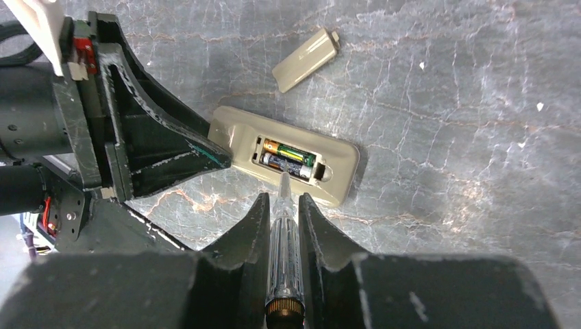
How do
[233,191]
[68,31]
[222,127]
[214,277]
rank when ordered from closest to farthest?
[214,277] → [68,31] → [222,127] → [233,191]

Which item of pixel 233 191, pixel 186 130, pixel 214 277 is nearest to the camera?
pixel 214 277

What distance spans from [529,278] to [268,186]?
23.0 cm

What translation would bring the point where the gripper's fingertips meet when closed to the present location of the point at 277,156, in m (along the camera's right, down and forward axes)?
(-0.007, -0.024, 0.078)

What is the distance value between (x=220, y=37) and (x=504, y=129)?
0.779 ft

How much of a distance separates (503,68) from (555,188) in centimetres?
7.9

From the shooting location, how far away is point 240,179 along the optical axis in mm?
271

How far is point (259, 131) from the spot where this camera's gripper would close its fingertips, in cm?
9.4

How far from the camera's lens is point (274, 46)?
24.9cm

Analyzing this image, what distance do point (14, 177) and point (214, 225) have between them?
0.281 metres

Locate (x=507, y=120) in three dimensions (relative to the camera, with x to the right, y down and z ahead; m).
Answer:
(0.135, -0.028, 0.182)

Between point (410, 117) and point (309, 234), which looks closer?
point (309, 234)

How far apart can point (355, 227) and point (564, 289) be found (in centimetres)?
12.6

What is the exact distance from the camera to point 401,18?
0.675 ft

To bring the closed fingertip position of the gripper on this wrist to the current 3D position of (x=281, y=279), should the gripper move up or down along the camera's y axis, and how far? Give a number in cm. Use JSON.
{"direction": "down", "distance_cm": 1.9}

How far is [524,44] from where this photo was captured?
0.580 feet

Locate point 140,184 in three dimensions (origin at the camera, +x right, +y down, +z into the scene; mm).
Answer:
(-103, 13, 204)

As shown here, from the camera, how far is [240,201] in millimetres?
271

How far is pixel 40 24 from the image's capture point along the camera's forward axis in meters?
0.133

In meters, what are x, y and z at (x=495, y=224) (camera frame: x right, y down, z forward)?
(0.132, 0.038, 0.187)

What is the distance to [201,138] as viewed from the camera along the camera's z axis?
0.710 ft

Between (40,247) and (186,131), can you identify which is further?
(40,247)

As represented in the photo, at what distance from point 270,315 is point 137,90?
140 millimetres

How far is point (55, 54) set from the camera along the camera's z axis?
0.466 ft

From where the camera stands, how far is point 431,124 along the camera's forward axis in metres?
0.201

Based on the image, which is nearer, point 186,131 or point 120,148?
point 120,148

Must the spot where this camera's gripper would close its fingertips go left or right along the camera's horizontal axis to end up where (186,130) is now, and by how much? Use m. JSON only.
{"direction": "left", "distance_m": 0.069}
